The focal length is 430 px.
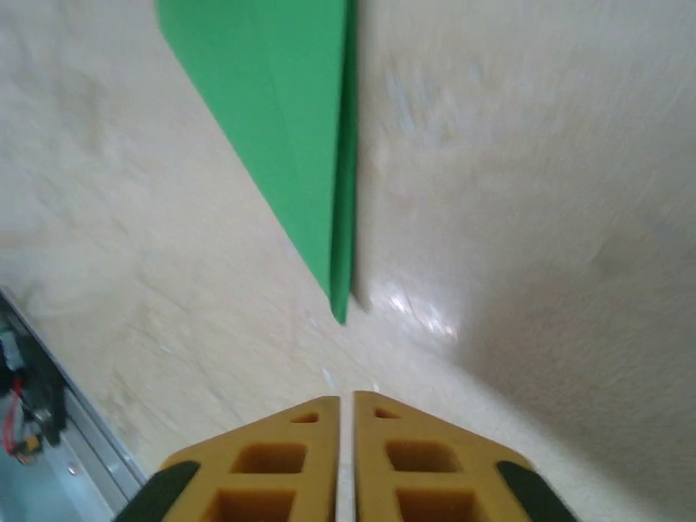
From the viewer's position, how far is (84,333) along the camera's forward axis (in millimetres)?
287

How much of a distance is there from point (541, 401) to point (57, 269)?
0.326m

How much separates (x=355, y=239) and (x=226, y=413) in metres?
0.109

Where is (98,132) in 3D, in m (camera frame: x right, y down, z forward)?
(-0.129, -0.066, 0.222)

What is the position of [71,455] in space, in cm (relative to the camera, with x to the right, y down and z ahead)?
(-22.7, 16.3, 35.2)

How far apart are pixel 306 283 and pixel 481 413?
64 millimetres

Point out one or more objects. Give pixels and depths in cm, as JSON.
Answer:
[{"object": "dart", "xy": [288, 143], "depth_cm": 13.1}, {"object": "table-edge rail", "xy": [65, 436], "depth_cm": 35.4}]

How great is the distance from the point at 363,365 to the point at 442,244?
0.151 feet

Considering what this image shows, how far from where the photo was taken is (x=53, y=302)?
32.2 cm

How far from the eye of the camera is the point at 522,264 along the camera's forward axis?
93mm

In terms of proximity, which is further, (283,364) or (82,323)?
(82,323)

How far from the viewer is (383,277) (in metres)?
0.118

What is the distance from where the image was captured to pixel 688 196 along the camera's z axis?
73mm

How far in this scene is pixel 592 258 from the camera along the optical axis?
8.4cm

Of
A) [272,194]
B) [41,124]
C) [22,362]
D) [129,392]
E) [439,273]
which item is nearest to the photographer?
[439,273]

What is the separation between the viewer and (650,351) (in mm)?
80

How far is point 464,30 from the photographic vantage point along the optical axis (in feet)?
0.304

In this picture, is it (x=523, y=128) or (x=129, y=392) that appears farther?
(x=129, y=392)
